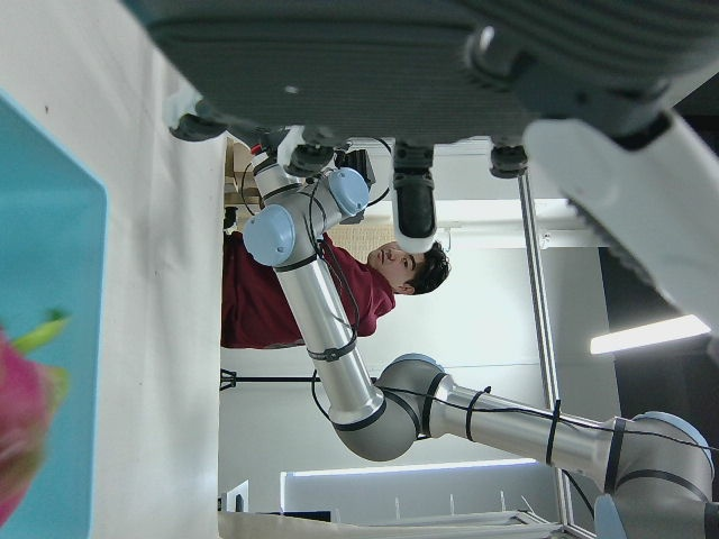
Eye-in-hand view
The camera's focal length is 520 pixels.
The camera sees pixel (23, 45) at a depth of 45.4 centimetres.
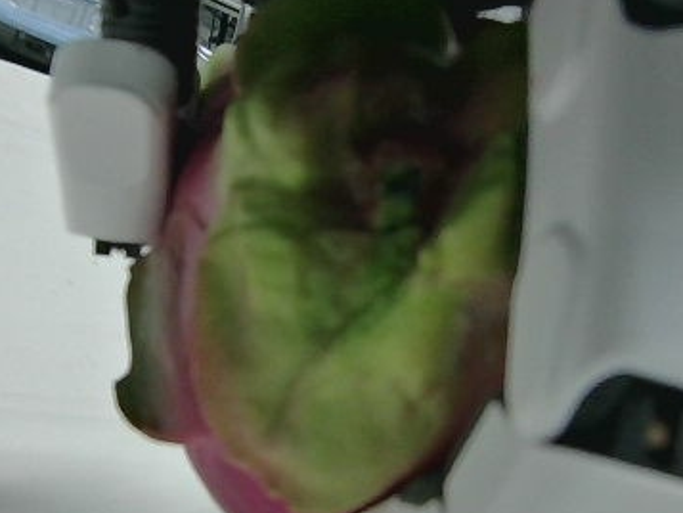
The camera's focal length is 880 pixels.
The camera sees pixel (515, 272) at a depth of 8.9 centimetres.
